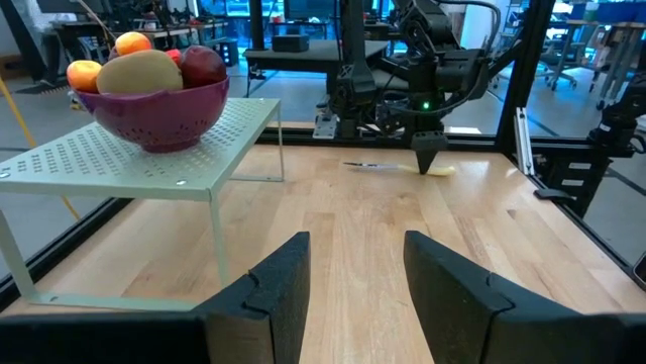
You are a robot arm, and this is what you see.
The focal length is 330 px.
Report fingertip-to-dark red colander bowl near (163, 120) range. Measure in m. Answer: around 0.262 m
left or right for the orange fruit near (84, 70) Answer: left
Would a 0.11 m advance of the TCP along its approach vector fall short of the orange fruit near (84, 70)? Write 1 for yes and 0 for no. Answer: 1
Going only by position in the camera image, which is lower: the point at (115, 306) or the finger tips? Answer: the point at (115, 306)
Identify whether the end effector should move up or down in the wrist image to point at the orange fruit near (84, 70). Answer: up
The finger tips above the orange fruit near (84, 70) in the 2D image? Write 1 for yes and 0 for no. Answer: 0
